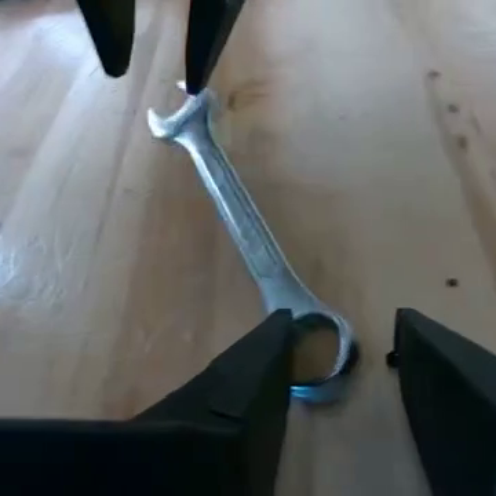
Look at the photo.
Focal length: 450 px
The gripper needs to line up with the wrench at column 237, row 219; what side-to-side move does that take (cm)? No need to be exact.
Left: 3 centimeters

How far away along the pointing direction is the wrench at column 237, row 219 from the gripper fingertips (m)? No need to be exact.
0.05 meters

